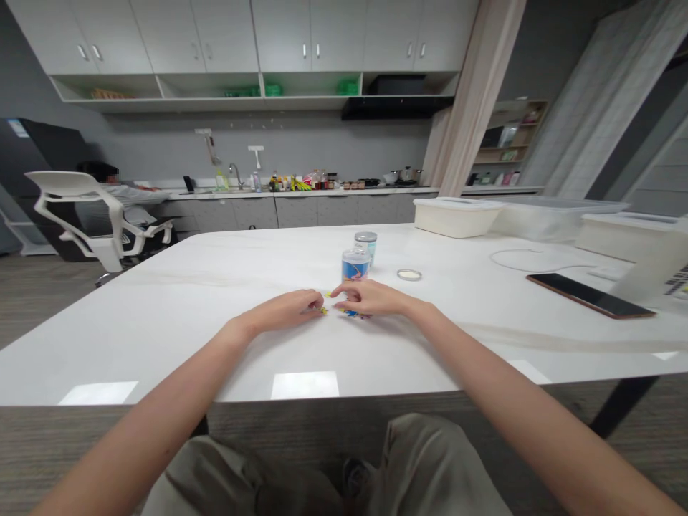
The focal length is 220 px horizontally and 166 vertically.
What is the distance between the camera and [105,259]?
1460 mm

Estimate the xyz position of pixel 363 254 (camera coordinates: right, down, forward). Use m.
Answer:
(0.037, -0.008, 0.447)

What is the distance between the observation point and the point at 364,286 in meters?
0.377

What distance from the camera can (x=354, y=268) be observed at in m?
0.429

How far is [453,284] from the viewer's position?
533mm

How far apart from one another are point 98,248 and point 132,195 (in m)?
0.655

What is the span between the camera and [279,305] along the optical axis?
1.102 feet

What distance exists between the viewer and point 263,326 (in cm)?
30.5

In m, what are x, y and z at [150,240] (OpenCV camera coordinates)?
(-1.578, -0.185, 1.639)

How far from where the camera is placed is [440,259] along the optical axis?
673 millimetres

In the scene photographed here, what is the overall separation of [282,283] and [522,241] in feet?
2.730

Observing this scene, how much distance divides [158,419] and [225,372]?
0.070 m

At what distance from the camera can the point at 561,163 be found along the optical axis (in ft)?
8.641

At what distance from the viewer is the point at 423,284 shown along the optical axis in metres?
0.530

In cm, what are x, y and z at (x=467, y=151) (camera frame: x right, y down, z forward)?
(102.2, -118.9, 204.1)

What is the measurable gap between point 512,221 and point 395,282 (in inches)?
24.63
